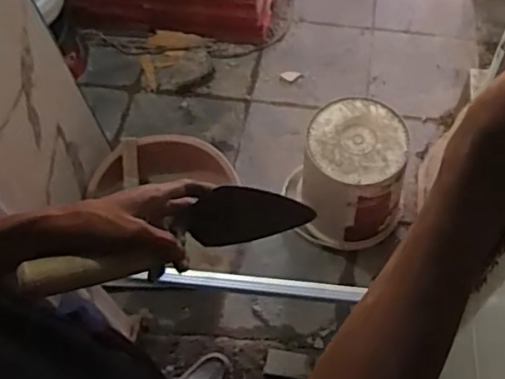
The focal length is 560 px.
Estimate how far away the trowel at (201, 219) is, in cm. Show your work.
Edges: (22, 293), (286, 196)
Actual size ≈ 27.4 cm
Size in the image = √((286 − 22)² + (293 − 196)²) = 281 px
Depth = focal length × actual size / size in the image = 560 × 27.4 / 281 = 54.6 cm
